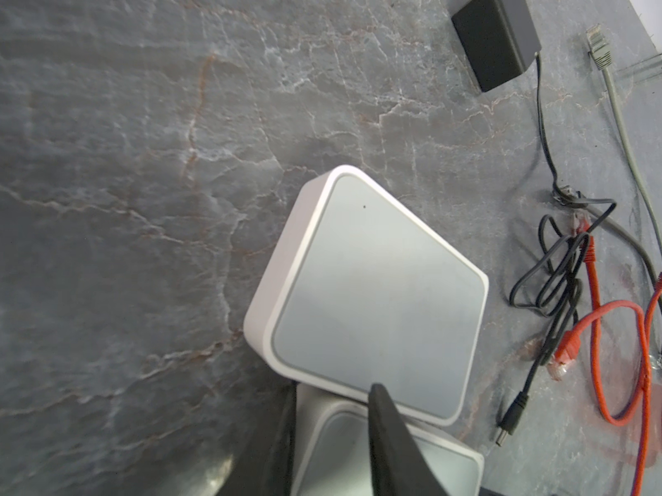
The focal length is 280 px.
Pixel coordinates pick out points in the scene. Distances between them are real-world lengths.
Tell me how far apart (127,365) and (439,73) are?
0.195 metres

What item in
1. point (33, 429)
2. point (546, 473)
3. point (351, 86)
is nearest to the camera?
point (33, 429)

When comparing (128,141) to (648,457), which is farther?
(648,457)

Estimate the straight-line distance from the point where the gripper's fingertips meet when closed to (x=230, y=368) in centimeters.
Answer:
3.5

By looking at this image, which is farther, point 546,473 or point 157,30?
point 546,473

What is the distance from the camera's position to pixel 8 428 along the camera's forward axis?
69mm

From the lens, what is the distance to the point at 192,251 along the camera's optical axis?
92 mm

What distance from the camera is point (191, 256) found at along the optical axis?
0.091 m

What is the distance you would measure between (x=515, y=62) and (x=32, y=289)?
234mm

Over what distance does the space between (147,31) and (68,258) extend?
0.069 metres

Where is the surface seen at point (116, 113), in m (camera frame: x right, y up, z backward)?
(-0.064, 0.037, -0.081)

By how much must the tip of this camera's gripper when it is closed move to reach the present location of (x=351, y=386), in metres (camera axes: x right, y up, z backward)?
(0.009, 0.005, -0.002)

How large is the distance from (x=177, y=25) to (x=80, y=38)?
28 mm

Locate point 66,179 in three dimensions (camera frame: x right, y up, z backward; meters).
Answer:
(-0.073, 0.018, -0.075)

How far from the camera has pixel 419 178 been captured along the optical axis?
0.151 meters

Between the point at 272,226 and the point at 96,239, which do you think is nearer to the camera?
the point at 96,239

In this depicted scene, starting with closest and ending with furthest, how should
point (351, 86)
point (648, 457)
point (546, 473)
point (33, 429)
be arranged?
point (33, 429), point (351, 86), point (546, 473), point (648, 457)

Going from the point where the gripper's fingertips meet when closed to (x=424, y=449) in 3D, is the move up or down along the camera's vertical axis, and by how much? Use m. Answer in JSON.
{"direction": "down", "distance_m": 0.024}

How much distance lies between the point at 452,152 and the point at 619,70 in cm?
38.7

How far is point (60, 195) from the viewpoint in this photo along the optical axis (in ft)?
0.245

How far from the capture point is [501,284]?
191mm

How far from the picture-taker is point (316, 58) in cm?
11.8

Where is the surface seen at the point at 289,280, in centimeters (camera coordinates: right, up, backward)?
(-1.3, -0.9, -8.6)

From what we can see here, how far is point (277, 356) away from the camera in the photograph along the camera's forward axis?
8.3 centimetres

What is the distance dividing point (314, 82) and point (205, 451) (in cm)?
13.5

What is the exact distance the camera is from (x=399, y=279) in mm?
109

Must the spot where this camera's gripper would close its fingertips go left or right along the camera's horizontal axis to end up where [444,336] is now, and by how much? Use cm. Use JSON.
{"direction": "right", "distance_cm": 5.1}
